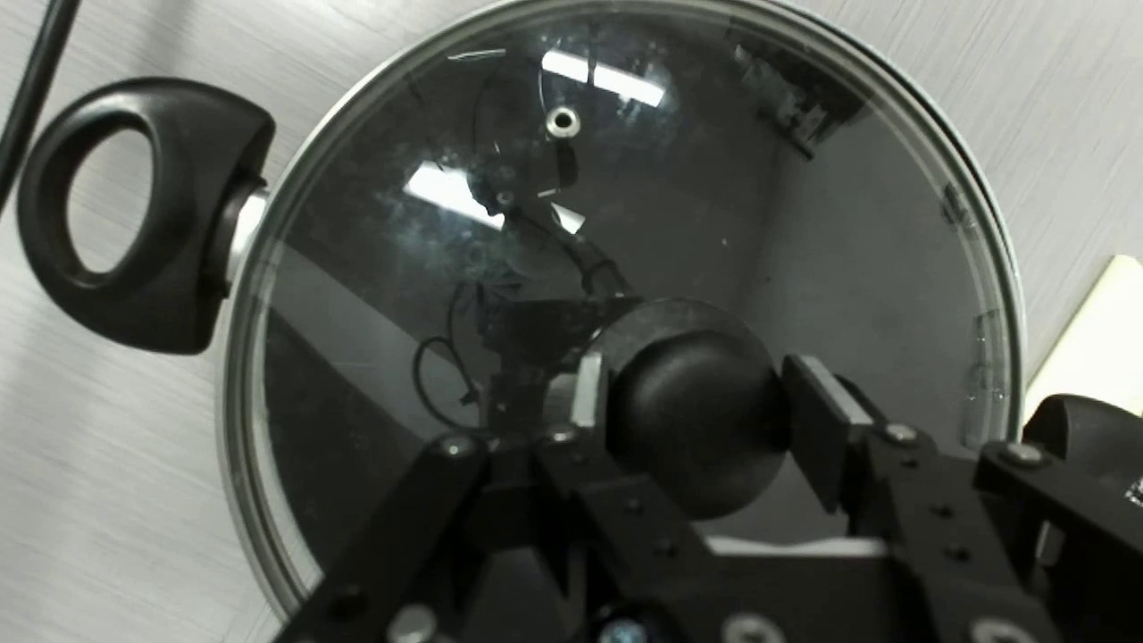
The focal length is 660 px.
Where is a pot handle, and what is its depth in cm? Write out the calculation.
Location: (148, 302)
Edges: (92, 329), (176, 80)
Span in pixels = sqrt((176 - 92)^2 + (329 - 80)^2) = 263 px
Physical span ≈ 7.8 cm
Depth = focal length * physical span / span in pixels = 660 * 7.8 / 263 = 19.6 cm
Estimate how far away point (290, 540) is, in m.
0.207
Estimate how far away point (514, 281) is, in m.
0.210
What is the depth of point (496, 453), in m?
0.118
